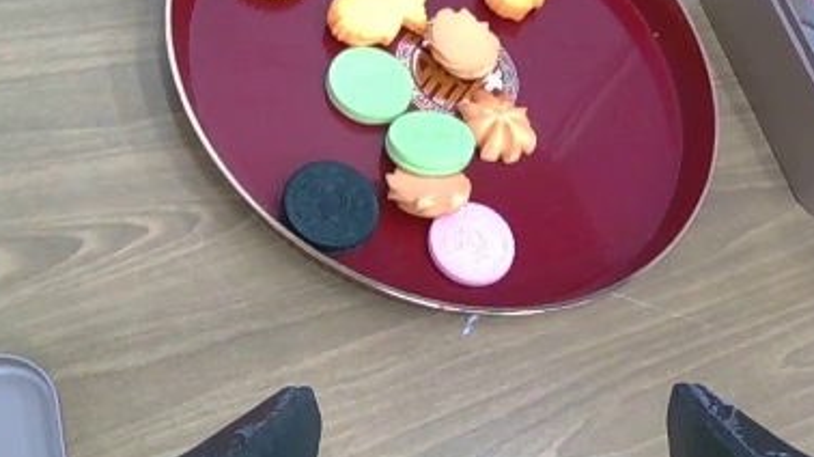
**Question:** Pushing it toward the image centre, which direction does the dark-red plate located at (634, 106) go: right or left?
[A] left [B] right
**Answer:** [A] left

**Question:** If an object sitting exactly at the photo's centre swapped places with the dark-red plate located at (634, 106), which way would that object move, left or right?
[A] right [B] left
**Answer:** [A] right

